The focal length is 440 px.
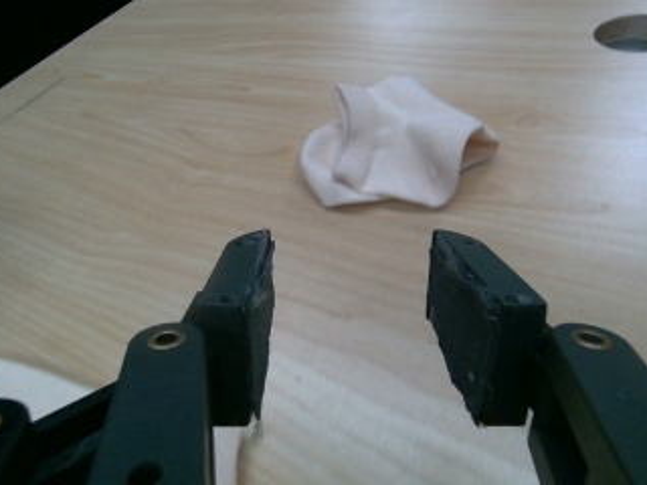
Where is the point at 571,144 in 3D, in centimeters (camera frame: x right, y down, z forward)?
(13.0, -5.1, 23.1)

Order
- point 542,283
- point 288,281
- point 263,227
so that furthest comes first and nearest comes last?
point 263,227
point 288,281
point 542,283

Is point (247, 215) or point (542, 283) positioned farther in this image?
point (247, 215)

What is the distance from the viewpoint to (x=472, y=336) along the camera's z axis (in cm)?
8.0

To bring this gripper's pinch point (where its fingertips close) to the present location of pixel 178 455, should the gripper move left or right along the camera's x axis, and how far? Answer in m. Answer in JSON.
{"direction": "left", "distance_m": 0.023}

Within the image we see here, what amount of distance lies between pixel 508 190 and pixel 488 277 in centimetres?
15.6

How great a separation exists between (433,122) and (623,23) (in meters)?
0.180

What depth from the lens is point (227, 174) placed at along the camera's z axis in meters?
0.275

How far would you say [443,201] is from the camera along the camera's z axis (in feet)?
0.713

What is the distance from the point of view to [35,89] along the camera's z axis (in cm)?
43.3

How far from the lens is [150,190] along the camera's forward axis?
282mm

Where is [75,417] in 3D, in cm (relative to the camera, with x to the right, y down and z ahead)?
(-3.5, 2.5, 6.2)

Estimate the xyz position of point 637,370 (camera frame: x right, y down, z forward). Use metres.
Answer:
(0.044, 0.018, 0.062)

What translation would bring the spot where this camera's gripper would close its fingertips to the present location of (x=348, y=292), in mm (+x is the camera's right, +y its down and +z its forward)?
(4, 16, 87)

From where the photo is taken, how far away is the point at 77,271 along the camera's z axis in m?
0.245

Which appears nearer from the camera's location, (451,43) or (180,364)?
(180,364)

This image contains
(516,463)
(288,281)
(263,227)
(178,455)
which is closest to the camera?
(178,455)

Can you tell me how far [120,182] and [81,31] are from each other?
0.406 m

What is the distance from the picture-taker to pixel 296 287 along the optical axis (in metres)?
0.207

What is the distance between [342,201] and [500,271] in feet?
0.498

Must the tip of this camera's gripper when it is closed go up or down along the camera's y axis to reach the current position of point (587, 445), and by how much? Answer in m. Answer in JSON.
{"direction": "down", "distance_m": 0.019}

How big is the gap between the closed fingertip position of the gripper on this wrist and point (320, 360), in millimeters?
80

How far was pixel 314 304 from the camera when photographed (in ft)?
0.652

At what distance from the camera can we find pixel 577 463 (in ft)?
0.206

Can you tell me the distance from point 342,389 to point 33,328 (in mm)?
168

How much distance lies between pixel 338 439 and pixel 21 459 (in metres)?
0.123
